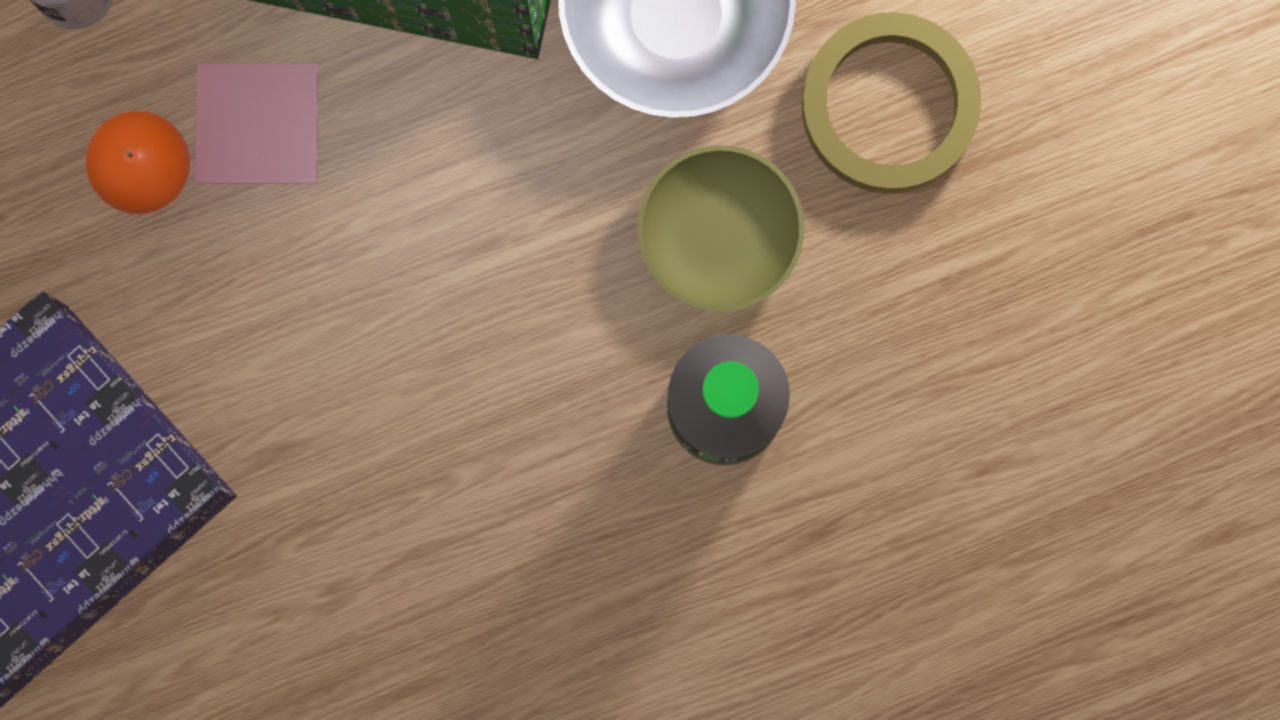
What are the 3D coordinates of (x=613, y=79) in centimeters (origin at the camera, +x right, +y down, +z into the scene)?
(-1.5, -16.2, 194.1)

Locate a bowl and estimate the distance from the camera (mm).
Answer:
(720, 228), 1952 mm

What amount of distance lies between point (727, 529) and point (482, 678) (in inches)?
6.51

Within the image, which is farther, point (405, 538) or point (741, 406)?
point (405, 538)

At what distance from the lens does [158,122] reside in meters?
1.918

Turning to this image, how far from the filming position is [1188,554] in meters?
1.940

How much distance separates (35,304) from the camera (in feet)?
6.128

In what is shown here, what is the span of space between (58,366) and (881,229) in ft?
1.573

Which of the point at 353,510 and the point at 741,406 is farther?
the point at 353,510

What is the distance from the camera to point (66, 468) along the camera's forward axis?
1860 millimetres

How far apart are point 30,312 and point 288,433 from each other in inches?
6.74

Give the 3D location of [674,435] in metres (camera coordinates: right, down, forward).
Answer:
(0.020, 0.044, 1.942)

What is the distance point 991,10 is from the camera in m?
1.967

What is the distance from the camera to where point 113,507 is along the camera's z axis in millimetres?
1858

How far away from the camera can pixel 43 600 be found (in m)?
1.853

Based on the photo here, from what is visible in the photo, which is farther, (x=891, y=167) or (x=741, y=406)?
(x=891, y=167)

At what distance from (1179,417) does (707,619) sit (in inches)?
11.73

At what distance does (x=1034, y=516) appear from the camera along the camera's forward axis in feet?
6.370

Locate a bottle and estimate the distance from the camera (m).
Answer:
[727,399], 1.811 m
